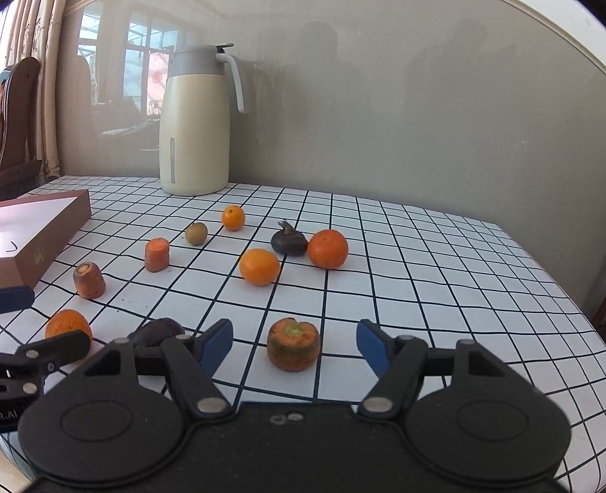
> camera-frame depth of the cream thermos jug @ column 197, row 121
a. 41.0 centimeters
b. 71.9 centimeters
a. 41.0 centimeters
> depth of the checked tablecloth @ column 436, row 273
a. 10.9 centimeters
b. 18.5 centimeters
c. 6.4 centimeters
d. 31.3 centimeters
d. 31.3 centimeters
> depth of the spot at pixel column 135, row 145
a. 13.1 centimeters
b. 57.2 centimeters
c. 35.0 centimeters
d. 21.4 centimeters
b. 57.2 centimeters
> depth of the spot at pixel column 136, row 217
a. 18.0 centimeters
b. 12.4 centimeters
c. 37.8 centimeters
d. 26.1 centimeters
c. 37.8 centimeters
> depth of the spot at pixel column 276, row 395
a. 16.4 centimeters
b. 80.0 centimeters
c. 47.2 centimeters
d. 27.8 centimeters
a. 16.4 centimeters
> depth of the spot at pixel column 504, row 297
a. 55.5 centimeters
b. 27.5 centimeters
b. 27.5 centimeters
